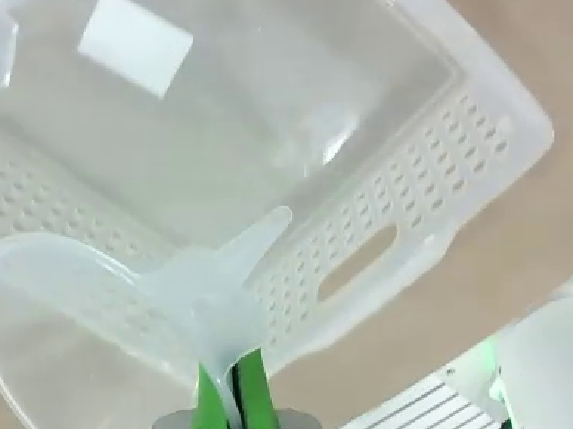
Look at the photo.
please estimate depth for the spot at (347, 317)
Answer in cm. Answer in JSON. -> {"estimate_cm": 23.5}
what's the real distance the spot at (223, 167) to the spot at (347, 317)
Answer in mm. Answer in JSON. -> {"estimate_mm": 107}
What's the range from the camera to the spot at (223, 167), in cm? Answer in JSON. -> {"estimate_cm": 28.6}
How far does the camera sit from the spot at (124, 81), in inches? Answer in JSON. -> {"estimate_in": 10.3}
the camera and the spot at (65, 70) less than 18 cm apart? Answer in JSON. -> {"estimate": false}
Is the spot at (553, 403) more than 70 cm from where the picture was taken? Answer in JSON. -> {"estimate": false}
